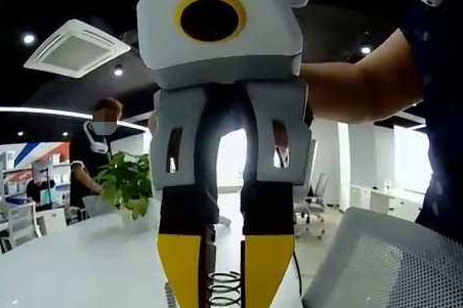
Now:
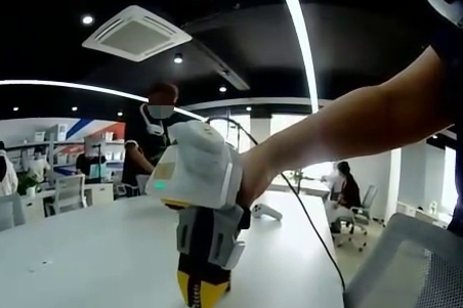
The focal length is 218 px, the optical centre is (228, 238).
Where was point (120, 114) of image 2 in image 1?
[65, 134]
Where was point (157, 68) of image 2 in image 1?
[97, 82]
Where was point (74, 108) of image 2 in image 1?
[20, 133]
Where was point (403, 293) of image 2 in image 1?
[370, 295]
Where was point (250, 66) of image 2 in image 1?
hidden
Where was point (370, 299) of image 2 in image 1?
[334, 304]
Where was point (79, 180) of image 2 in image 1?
[30, 209]
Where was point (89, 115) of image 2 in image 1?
[35, 138]
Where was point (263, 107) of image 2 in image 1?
hidden
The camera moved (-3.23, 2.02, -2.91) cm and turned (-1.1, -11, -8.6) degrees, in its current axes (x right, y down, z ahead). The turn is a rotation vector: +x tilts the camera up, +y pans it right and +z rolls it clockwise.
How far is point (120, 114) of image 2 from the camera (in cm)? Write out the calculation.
Match in image 1: (65, 134)
Lens distortion: too large to triangulate
Depth ≈ 444.4 cm
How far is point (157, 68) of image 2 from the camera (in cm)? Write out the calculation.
Match in image 1: (97, 82)
Lens distortion: too large to triangulate
Depth ≈ 306.2 cm
